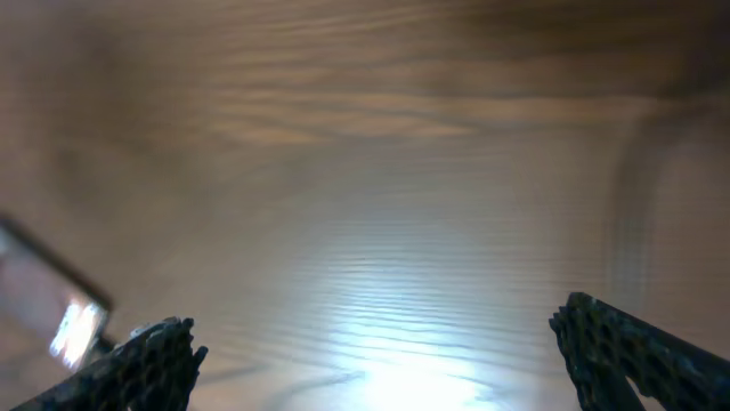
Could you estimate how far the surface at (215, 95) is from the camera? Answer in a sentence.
By my estimate, the surface at (215, 95) is 0.298 m from the camera.

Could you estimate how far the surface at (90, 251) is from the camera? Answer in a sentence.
By my estimate, the surface at (90, 251) is 0.342 m from the camera.

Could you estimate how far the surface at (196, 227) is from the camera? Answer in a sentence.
By my estimate, the surface at (196, 227) is 0.311 m from the camera.

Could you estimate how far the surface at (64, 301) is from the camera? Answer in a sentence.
By my estimate, the surface at (64, 301) is 0.341 m from the camera.

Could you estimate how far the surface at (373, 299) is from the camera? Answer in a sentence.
By my estimate, the surface at (373, 299) is 0.278 m from the camera.

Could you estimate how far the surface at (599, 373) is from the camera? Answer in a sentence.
By my estimate, the surface at (599, 373) is 0.078 m from the camera.

